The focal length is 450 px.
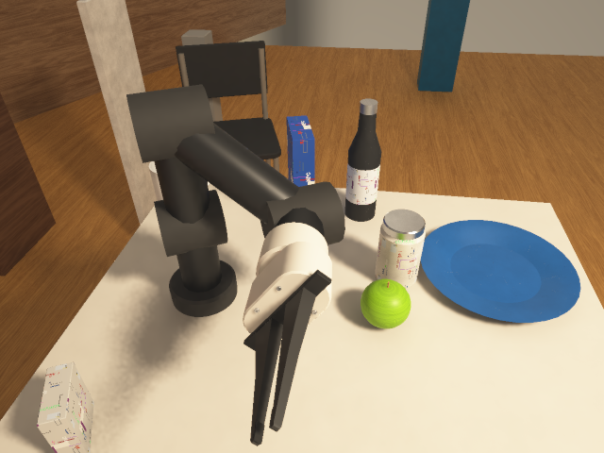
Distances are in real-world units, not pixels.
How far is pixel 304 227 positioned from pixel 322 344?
24.3 cm

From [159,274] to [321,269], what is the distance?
44.7 centimetres

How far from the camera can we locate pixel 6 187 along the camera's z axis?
2085mm

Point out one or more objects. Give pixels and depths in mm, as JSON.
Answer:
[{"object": "plate", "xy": [500, 271], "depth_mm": 762}, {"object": "box", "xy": [66, 411], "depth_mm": 481}, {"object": "jar", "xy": [400, 246], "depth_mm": 677}, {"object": "bottle", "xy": [363, 166], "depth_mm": 808}]

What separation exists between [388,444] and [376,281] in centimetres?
21.8

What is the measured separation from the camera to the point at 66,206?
2582 millimetres

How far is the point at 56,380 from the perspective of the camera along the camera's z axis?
1.673 ft

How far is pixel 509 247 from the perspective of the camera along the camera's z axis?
0.809 m

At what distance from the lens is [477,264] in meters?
0.776

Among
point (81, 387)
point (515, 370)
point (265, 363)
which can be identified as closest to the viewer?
point (265, 363)

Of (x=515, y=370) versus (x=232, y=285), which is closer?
(x=515, y=370)

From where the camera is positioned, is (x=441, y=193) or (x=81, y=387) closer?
(x=81, y=387)

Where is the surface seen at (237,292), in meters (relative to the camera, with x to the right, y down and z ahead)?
(-0.104, 0.106, 0.729)

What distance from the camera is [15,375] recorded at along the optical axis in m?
1.697

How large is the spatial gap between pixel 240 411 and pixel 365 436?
0.158 metres

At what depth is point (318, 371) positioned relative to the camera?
2.019ft

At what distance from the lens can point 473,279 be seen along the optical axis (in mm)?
747

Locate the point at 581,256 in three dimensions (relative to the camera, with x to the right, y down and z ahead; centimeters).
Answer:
(135.7, 14.4, 219.6)
